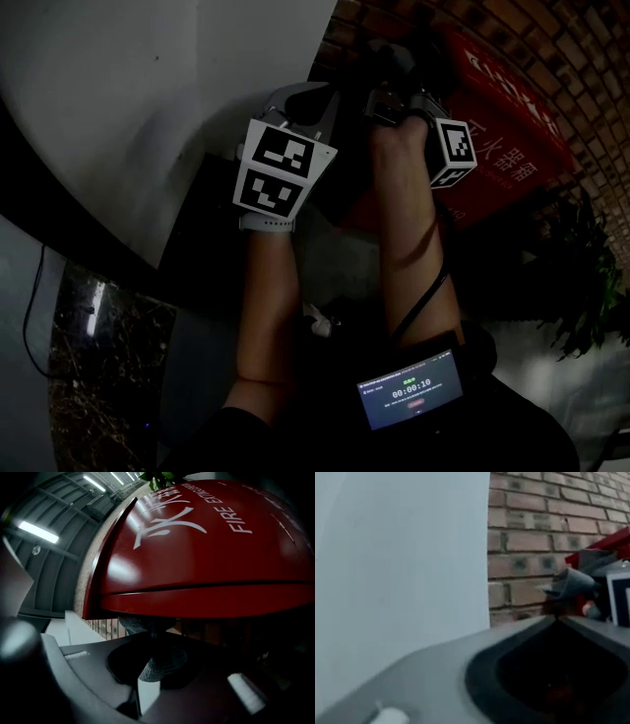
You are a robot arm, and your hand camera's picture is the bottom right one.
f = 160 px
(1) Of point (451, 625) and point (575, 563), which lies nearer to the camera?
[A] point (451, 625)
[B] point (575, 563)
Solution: A
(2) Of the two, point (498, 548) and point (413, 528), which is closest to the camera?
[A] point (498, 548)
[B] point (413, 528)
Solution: B
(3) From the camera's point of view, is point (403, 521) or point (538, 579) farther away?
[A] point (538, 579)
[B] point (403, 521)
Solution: A
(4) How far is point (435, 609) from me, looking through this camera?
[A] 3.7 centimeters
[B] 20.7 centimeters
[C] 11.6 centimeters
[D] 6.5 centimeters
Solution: B
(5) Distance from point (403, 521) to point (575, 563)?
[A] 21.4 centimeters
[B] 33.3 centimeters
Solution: B
